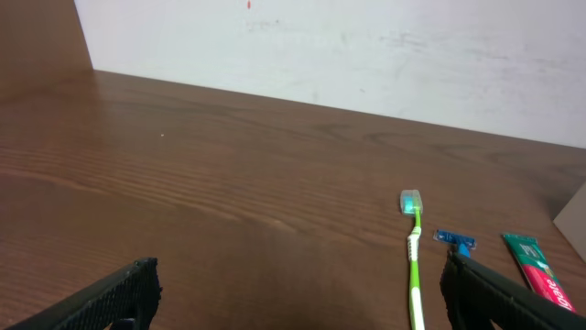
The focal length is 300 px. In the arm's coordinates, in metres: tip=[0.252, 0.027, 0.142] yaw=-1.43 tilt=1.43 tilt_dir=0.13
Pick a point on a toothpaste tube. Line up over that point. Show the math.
Toothpaste tube: pixel (529, 257)
Where the gripper would land: below the image
Gap right in the image ≈ 0.260 m
Gap up in the image ≈ 0.139 m
Image right, in the arm's axes = (cos(yaw), sin(yaw)) = (cos(-1.43), sin(-1.43)) = (0.140, -0.990)
Image up, in the arm's axes = (-sin(yaw), cos(yaw)) = (0.990, 0.140)
Move = gap right * image right + gap up * image up = 0.260 * (0.140, -0.990) + 0.139 * (0.990, 0.140) = (0.174, -0.238) m
New position = tip + move = (0.252, 0.027) + (0.174, -0.238) = (0.426, -0.211) m
Distance to move = sqrt(0.174^2 + (-0.238)^2) = 0.295 m
Lined up before moving (within 0.02 m)? 0.295 >= 0.02, so no
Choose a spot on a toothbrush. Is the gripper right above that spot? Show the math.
Toothbrush: pixel (412, 204)
Where the gripper would land: below the image
Gap right in the image ≈ 0.159 m
Gap up in the image ≈ 0.210 m
Image right, in the arm's axes = (cos(yaw), sin(yaw)) = (cos(-1.43), sin(-1.43)) = (0.140, -0.990)
Image up, in the arm's axes = (-sin(yaw), cos(yaw)) = (0.990, 0.140)
Move = gap right * image right + gap up * image up = 0.159 * (0.140, -0.990) + 0.210 * (0.990, 0.140) = (0.230, -0.128) m
New position = tip + move = (0.252, 0.027) + (0.230, -0.128) = (0.482, -0.101) m
Distance to move = sqrt(0.230^2 + (-0.128)^2) = 0.263 m
Lined up (within 0.02 m)? 0.263 >= 0.02, so no
